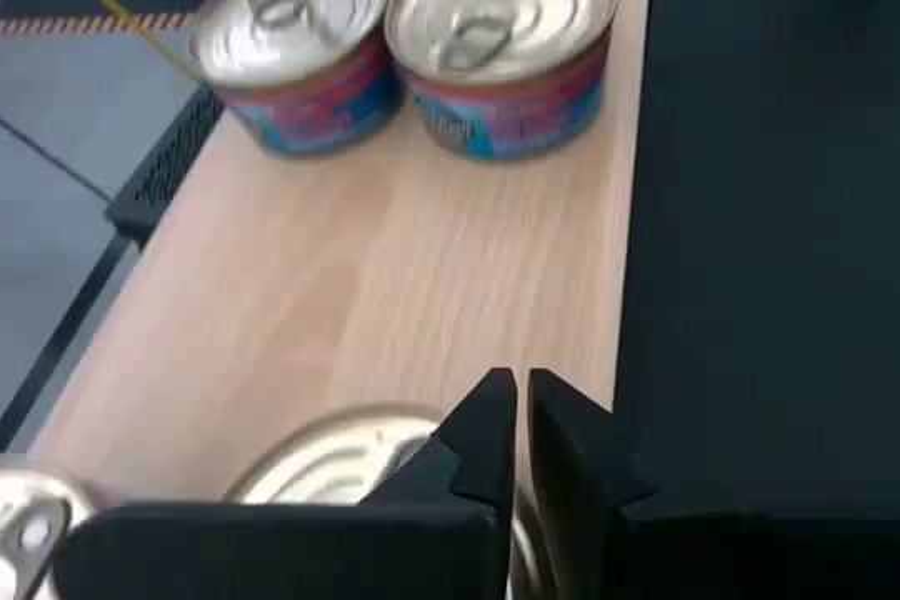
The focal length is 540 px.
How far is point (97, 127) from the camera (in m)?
1.763
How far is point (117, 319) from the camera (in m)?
0.209
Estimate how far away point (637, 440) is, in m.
0.073
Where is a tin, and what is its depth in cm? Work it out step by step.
Location: (502, 59)
Edge pixels: (405, 80), (602, 80)
Size in pixels = 602 − 405 = 197 px
Real size ≈ 7.4 cm
Distance = focal length × real size / size in pixels = 540 × 7.4 / 197 = 20.3 cm
